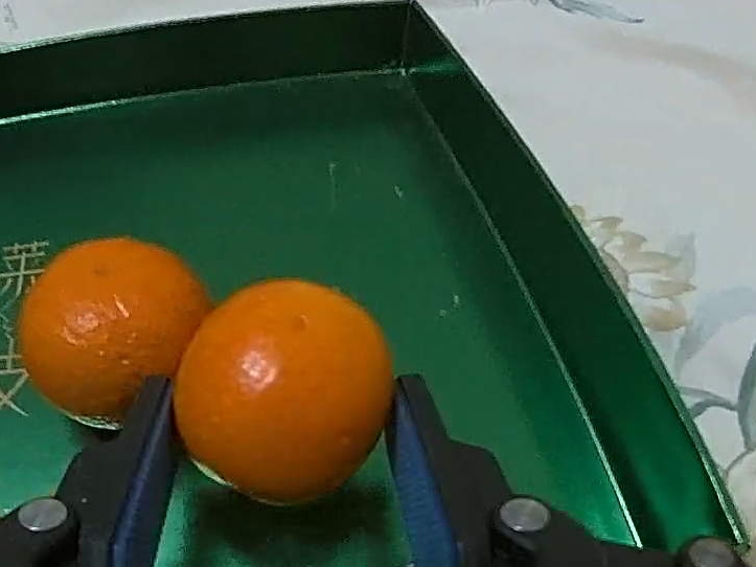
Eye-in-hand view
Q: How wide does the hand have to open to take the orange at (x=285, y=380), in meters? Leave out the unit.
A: 0.036
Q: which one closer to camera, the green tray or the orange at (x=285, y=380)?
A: orange
